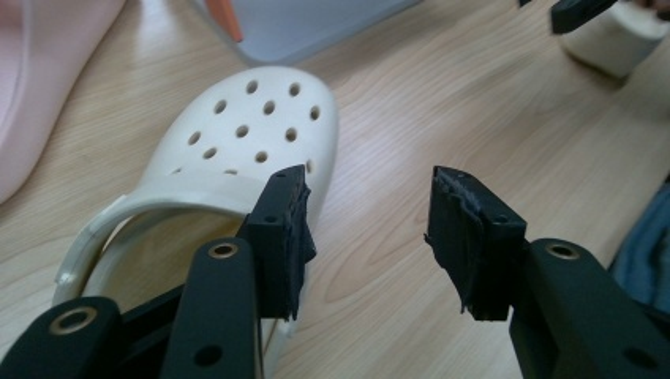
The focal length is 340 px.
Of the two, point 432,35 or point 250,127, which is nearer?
point 250,127

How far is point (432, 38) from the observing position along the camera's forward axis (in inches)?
13.69

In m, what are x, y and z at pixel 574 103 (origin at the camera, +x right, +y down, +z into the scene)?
(0.252, -0.089, 0.354)

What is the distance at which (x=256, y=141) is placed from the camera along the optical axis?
17.7 centimetres

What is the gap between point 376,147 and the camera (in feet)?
0.895

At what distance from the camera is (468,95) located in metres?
0.323

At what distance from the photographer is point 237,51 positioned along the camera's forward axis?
27.8cm

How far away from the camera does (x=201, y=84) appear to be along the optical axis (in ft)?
0.863

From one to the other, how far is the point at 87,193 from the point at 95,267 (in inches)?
3.91

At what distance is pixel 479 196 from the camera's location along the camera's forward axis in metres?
0.083

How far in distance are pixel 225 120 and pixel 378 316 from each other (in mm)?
149

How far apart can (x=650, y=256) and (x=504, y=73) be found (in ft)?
0.678

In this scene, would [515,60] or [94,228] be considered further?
[515,60]

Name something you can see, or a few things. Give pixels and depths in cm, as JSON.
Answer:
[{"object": "cream clog", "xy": [236, 150], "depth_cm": 17.2}]

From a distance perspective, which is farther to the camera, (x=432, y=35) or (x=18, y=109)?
(x=432, y=35)

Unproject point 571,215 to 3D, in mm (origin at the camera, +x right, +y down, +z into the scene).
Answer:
(202, 23, 288)

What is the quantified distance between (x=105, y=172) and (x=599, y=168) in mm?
411

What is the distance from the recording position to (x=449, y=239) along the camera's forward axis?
0.301 ft
